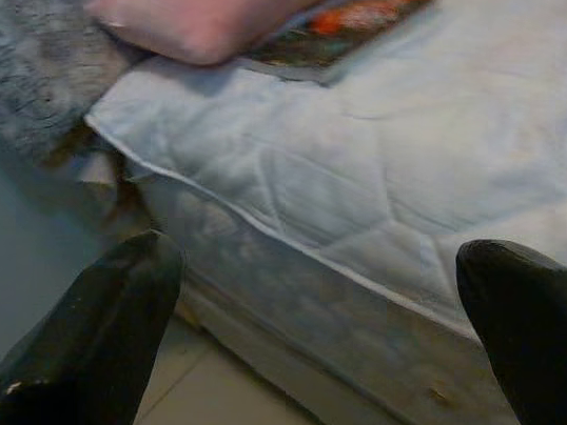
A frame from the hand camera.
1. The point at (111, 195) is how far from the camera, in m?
Its depth is about 0.653m.
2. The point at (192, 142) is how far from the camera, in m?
Its depth is about 0.492m.
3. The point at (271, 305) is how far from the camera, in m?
Its depth is about 0.545m.
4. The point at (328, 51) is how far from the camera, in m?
Its depth is about 0.456m.
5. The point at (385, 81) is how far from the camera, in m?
Its depth is about 0.400m.
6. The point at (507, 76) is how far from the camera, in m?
Its depth is about 0.346m.
